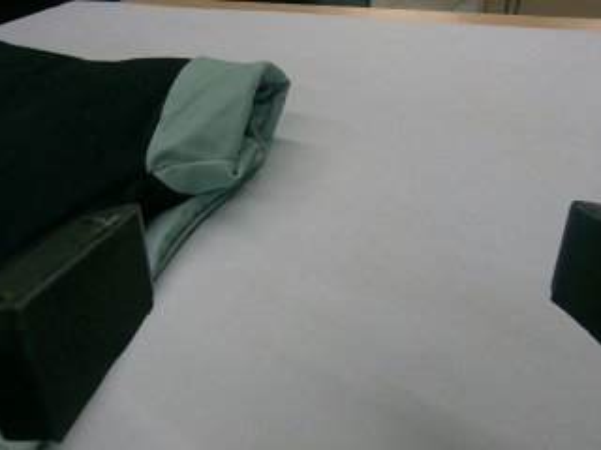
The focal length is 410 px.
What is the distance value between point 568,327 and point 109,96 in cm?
25.0

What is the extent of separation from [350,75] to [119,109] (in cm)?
18.4

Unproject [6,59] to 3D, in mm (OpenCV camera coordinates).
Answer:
(-215, -122, 309)

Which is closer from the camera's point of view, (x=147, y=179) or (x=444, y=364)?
(x=444, y=364)

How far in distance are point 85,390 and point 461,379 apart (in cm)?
11.4

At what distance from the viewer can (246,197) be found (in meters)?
0.228

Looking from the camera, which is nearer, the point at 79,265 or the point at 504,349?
the point at 79,265

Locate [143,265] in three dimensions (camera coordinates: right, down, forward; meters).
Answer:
(-0.033, 0.008, 0.088)

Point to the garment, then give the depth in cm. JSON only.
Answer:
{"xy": [27, 141], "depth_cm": 22.3}

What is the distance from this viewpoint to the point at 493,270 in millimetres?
166

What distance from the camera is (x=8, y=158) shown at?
0.718 ft

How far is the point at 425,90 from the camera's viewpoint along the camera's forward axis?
293 millimetres

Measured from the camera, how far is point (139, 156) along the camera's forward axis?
0.196 meters

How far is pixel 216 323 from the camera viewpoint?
169 millimetres

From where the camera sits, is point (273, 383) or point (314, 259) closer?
point (273, 383)

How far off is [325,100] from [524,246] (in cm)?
18.4

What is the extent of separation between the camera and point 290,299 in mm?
172

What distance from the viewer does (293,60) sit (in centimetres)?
36.9
